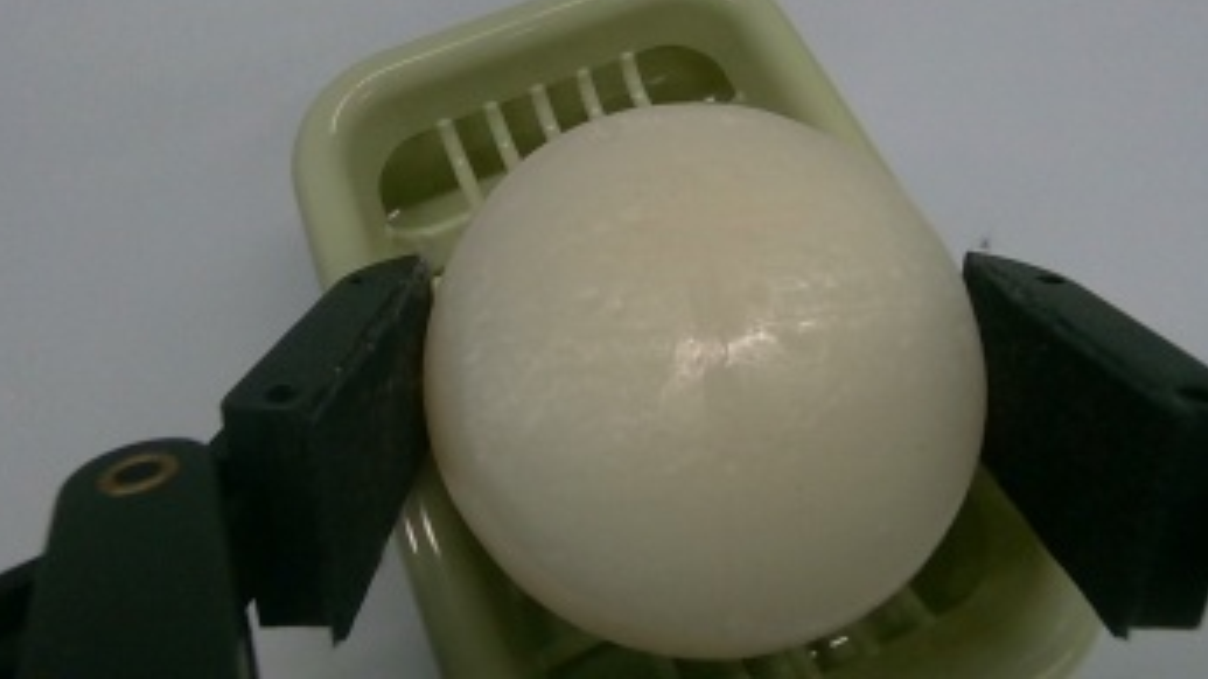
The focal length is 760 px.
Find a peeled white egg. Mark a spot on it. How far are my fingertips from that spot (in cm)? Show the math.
Where the fingertips would meet: pixel (677, 309), depth: about 11.4 cm
Peeled white egg: pixel (709, 358), depth: about 7.4 cm
Forward = object depth - fingertip depth = 7.4 - 11.4 = -4.0 cm
Right of the fingertips: about 0.0 cm
Down from the fingertips: about 0.2 cm
Distance = sqrt(forward^2 + right^2 + down^2) = sqrt((-4.0)^2 + 0.0^2 + 0.2^2) = 4.0 cm
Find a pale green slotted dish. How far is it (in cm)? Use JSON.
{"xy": [667, 33], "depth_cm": 13.5}
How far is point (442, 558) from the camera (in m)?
0.091
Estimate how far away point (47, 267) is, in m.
0.147
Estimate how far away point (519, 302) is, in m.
0.080
